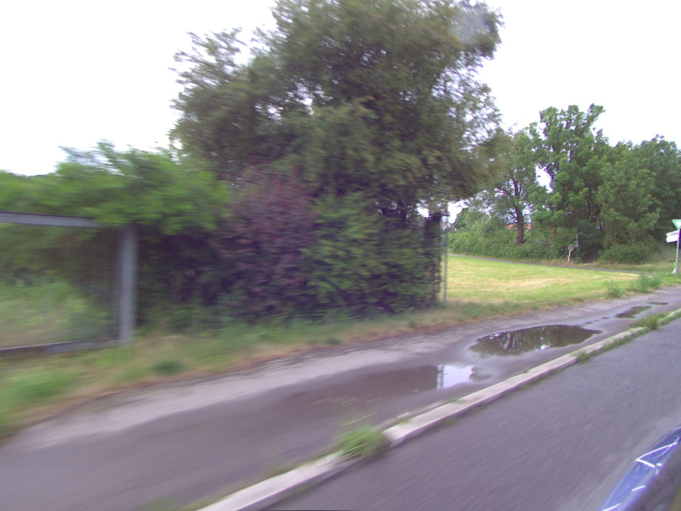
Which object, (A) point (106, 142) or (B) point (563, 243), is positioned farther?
(B) point (563, 243)

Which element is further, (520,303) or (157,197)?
(520,303)

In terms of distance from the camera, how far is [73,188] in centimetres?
530

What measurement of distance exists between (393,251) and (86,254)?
5.31 m

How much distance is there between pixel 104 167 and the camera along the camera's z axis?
5.78 meters

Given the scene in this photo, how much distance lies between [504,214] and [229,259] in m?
49.9

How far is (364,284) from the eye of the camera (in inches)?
332

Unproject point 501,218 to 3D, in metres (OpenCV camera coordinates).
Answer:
(18.96, -4.19, 51.46)

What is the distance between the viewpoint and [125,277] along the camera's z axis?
5.56 meters

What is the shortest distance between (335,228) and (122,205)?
3.47 meters

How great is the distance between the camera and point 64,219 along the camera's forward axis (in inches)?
199

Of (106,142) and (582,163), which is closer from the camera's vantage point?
(106,142)

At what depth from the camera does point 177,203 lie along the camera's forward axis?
581cm

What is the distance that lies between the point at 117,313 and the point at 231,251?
5.96 feet

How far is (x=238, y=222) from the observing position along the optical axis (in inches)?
260

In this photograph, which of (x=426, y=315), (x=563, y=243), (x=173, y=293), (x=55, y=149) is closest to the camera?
(x=55, y=149)

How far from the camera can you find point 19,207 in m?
5.49

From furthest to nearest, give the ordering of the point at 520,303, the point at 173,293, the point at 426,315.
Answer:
the point at 520,303, the point at 426,315, the point at 173,293

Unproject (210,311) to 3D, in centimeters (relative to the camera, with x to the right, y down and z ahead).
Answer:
(-207, 86, 661)

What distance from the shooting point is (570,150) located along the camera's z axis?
47.5 m

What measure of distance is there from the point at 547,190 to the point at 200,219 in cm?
4508

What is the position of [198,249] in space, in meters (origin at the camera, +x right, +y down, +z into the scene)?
(-2.39, -0.10, 6.97)

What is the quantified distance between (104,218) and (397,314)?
18.1 feet
